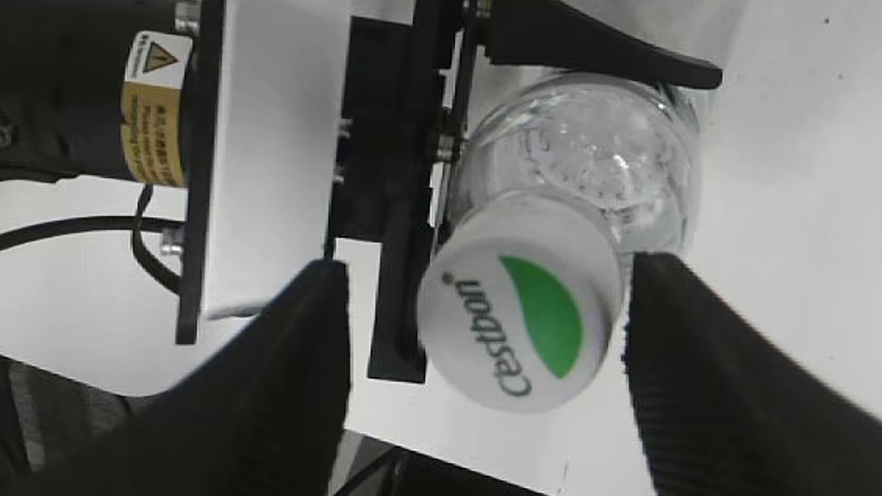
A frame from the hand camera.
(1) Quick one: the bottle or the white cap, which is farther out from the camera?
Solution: bottle
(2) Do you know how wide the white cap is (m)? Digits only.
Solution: 0.033
